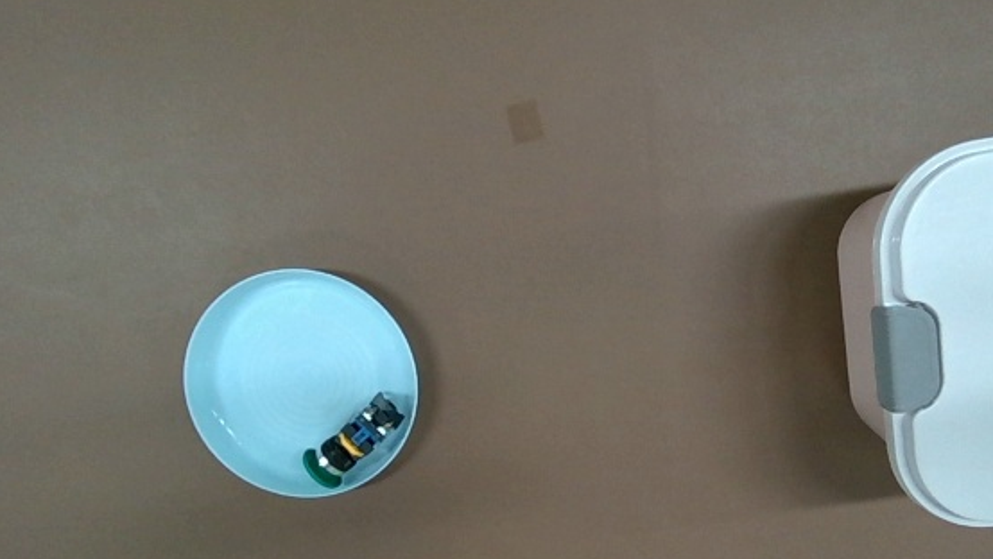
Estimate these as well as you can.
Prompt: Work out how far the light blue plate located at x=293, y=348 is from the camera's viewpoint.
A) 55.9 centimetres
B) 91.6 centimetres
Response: A) 55.9 centimetres

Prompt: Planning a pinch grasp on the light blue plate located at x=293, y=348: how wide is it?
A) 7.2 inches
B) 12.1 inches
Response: A) 7.2 inches

